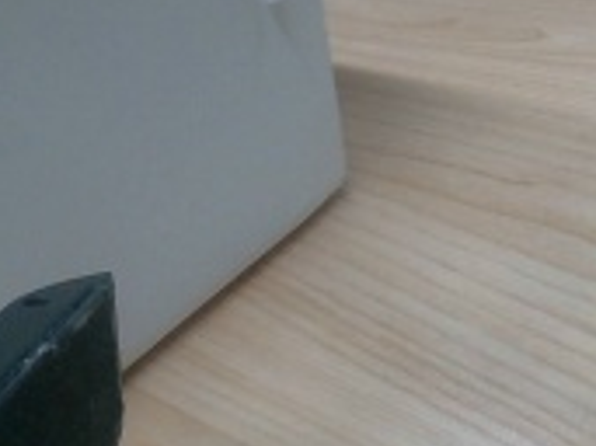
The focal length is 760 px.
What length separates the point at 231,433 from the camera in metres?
0.17

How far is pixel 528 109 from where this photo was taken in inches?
10.03

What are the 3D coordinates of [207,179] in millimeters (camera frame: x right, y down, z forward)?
(-21, -10, 185)

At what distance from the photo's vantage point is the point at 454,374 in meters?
0.17

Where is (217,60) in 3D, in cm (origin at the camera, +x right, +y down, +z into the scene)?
(-1.8, -3.6, 17.5)

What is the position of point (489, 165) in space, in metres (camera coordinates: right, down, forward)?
(0.059, -0.017, 0.230)

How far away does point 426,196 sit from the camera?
0.22m

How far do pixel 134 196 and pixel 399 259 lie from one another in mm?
73

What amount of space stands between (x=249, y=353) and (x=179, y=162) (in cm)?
4.9

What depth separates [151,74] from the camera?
0.535ft

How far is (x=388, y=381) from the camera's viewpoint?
16.8 centimetres

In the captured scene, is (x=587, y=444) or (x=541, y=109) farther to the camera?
(x=541, y=109)

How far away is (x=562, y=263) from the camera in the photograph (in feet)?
0.62

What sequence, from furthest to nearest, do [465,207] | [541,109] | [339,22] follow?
1. [339,22]
2. [541,109]
3. [465,207]

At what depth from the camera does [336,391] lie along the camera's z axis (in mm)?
168

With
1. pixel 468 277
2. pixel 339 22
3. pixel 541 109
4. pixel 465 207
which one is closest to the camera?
pixel 468 277

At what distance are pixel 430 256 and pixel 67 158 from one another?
0.10 m

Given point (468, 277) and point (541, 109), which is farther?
point (541, 109)

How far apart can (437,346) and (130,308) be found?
0.236 ft

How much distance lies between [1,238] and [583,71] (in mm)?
207

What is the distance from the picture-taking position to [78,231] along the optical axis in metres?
0.16

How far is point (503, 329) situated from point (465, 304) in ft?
0.04
